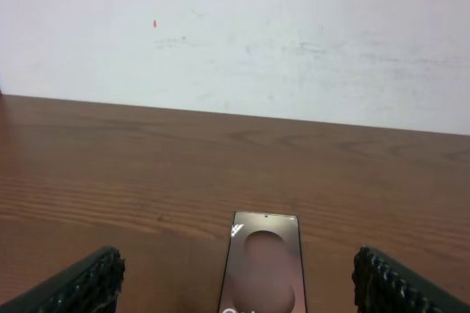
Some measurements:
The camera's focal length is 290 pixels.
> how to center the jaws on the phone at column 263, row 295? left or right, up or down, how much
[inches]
Right 0.8 inches, down 5.8 inches.
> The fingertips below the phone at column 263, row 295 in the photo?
No.
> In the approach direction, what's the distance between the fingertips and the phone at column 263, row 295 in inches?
~4.2 inches.
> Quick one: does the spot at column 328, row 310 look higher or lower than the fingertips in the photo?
Lower.
